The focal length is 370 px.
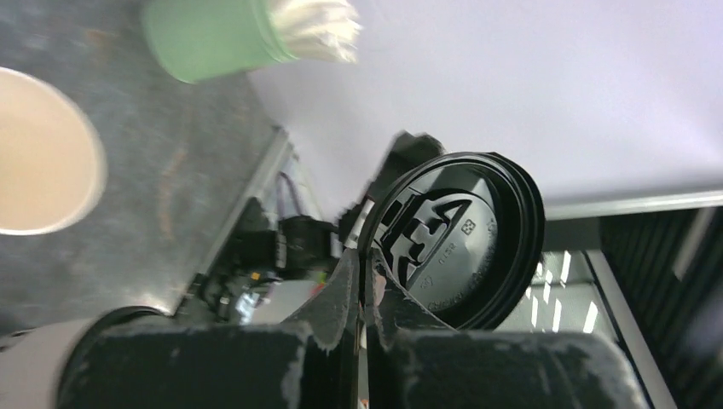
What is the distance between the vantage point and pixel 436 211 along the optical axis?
16.3 cm

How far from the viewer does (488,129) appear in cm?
72.2

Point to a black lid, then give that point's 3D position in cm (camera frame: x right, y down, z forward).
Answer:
(456, 239), at (4.1, 1.5, 16.9)

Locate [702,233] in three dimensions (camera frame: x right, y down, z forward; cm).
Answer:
(271.9, 22.9, 295.5)

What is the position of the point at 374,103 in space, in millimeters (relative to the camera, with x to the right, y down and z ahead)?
(14, -197, 711)

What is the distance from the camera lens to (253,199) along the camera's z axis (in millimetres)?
606

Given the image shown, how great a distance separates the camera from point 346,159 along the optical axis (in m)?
0.810

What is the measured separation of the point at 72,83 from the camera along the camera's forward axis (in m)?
0.339

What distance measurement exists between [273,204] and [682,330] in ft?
13.404

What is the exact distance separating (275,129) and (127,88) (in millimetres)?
349

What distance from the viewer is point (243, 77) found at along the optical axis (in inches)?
25.08

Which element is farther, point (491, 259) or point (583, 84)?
point (583, 84)

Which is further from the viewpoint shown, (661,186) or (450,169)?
(661,186)

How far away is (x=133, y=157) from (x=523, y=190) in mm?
402

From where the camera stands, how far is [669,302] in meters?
3.361

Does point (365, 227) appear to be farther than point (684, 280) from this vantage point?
No

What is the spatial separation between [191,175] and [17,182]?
28.2cm

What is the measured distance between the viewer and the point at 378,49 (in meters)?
0.641
